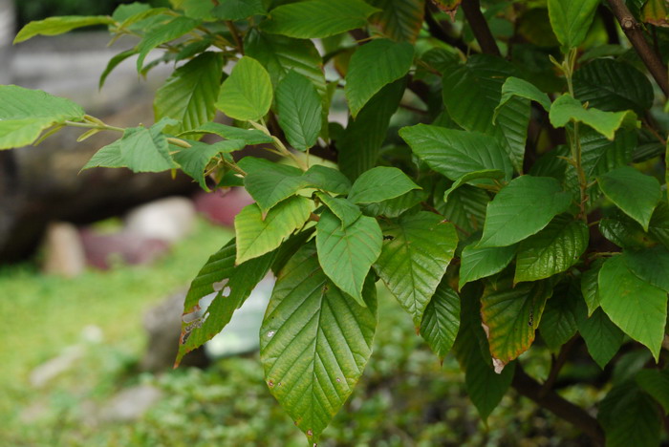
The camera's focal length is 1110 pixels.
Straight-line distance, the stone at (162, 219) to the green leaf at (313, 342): 265.8 centimetres.
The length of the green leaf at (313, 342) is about 13.6 centimetres.
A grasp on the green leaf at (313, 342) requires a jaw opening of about 7.7 centimetres.
